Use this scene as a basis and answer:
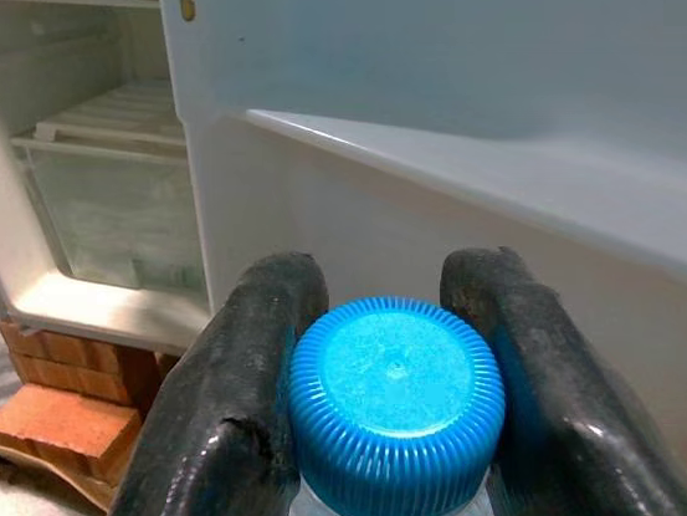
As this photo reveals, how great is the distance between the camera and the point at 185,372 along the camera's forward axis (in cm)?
6.3

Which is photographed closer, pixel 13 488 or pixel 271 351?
pixel 271 351

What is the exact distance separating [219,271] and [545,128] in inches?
10.45

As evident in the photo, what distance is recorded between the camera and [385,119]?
271mm

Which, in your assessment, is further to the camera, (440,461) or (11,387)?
(11,387)

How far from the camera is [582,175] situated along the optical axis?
8.40 inches

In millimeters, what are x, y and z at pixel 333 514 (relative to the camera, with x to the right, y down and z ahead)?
(-1, 36, 71)

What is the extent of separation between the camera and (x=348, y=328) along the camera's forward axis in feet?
0.245

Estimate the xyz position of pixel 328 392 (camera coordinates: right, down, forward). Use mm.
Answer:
(-2, 18, 67)

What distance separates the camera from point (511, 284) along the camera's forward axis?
0.253 feet

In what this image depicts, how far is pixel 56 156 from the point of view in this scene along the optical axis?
0.663 meters

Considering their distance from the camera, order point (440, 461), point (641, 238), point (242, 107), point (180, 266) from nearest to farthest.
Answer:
point (440, 461) < point (641, 238) < point (242, 107) < point (180, 266)

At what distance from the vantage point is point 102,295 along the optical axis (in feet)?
2.494

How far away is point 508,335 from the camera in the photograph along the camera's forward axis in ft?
0.230

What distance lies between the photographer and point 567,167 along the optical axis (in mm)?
221

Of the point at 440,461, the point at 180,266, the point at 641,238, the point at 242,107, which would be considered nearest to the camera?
the point at 440,461

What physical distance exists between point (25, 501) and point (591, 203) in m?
0.897

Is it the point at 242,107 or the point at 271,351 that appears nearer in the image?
the point at 271,351

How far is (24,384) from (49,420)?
0.106m

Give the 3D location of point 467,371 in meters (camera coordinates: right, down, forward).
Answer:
(0.017, 0.016, 0.069)

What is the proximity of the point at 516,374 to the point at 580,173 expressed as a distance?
177mm

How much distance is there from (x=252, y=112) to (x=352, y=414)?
263mm

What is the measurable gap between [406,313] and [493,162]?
0.172m
